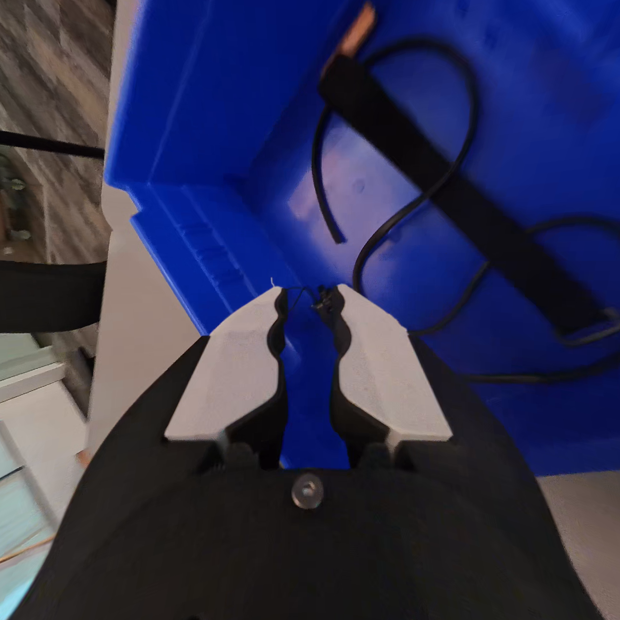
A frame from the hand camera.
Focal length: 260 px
point x=15, y=535 range from camera = 2.925m
range to point x=265, y=65 = 0.166m
point x=23, y=21 depth from viewpoint = 1.671m
measured depth of point x=179, y=54 = 0.141m
